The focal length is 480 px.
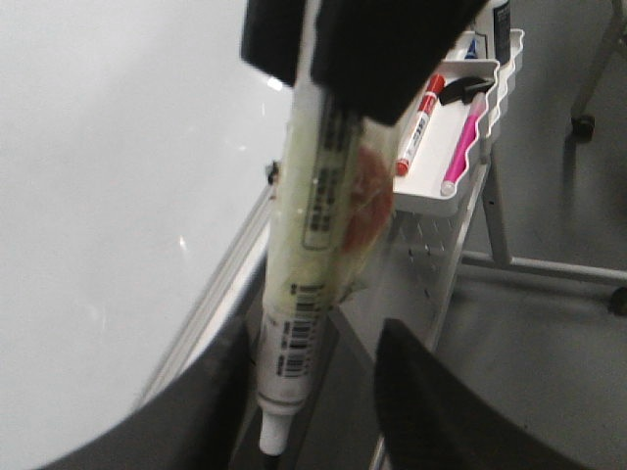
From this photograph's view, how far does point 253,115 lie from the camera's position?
28.7 centimetres

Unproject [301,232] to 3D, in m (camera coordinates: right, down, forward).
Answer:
(-0.003, 0.004, 0.102)

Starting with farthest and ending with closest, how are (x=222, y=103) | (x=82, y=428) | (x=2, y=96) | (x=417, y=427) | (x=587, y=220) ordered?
1. (x=587, y=220)
2. (x=222, y=103)
3. (x=2, y=96)
4. (x=82, y=428)
5. (x=417, y=427)

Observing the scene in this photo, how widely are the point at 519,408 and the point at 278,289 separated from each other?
0.99 meters

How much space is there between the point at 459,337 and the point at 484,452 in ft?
3.55

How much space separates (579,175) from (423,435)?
4.533ft

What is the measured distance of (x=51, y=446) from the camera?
0.20 m

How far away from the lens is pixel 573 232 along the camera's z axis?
3.849ft

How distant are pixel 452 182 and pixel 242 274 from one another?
26.1 centimetres

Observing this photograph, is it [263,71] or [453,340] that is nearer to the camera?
[263,71]

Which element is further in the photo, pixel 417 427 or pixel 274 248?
pixel 274 248

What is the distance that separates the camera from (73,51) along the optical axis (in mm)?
248

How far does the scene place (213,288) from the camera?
0.798 ft

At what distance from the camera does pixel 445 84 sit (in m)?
0.56

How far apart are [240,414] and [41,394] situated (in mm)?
137

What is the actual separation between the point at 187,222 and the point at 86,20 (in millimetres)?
119

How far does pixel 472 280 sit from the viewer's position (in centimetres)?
115.9

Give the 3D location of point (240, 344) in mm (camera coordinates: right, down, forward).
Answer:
(-15, 26, 98)

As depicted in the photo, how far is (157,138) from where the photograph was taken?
0.26 metres

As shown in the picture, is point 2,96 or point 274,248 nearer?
point 274,248

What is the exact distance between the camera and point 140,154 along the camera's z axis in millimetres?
249

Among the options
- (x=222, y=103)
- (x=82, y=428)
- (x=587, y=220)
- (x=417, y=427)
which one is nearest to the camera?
(x=417, y=427)

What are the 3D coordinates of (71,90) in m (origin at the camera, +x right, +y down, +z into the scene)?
(-0.121, -0.062, 0.242)
